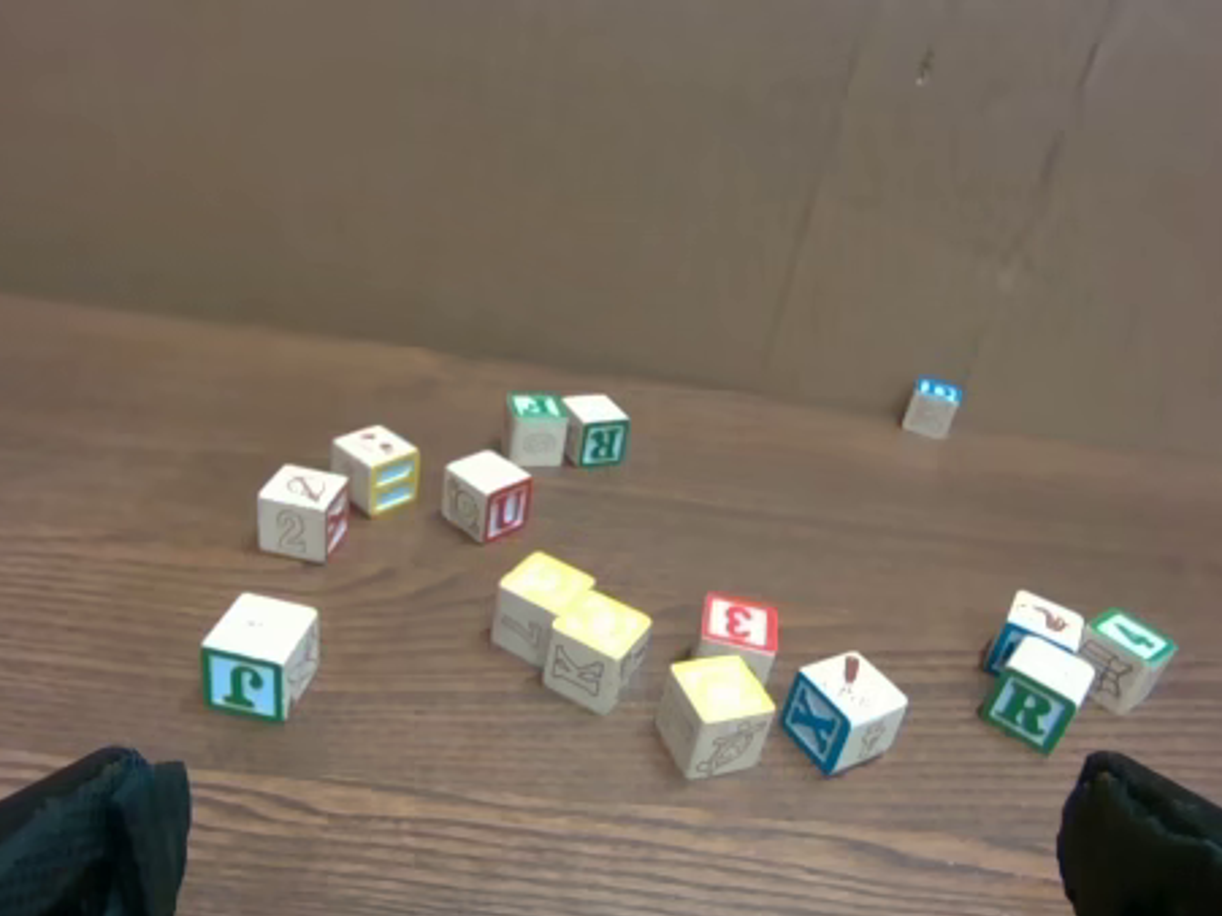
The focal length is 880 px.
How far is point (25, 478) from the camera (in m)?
0.41
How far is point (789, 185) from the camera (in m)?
0.57
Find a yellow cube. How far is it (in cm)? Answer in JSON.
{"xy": [716, 705], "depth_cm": 31.0}
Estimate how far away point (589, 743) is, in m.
0.33
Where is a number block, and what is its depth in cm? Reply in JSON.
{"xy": [258, 646], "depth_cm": 30.0}
